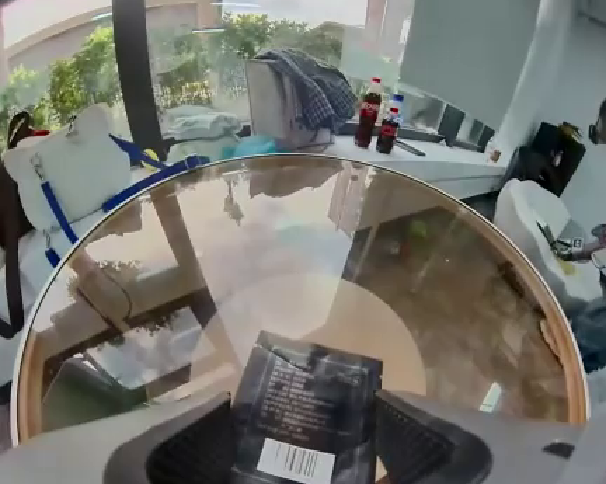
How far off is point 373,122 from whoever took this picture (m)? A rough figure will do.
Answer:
0.70 m
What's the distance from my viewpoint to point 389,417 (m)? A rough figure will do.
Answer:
0.06 m
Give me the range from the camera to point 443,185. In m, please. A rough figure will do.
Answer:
1.02 m
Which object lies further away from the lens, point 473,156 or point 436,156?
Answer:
point 473,156
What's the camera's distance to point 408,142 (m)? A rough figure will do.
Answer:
1.03 m
